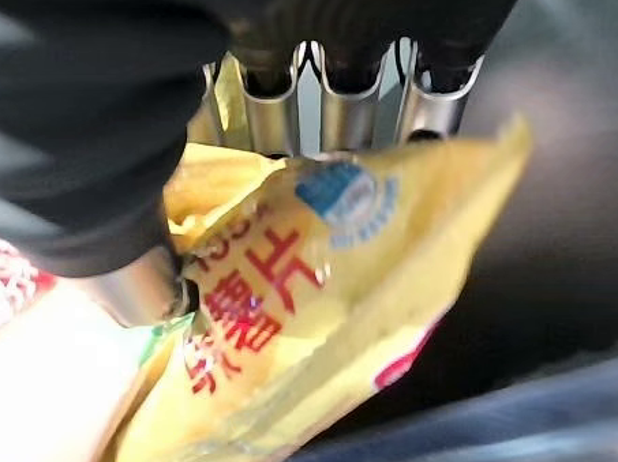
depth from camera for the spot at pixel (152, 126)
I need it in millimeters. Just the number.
60

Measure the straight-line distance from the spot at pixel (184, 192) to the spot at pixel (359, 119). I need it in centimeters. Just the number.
5.8

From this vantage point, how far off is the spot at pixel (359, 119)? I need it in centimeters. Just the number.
13.8

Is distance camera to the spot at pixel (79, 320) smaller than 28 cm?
yep

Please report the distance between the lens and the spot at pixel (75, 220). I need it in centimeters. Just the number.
6.5

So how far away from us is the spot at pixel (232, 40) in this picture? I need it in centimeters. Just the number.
6.9

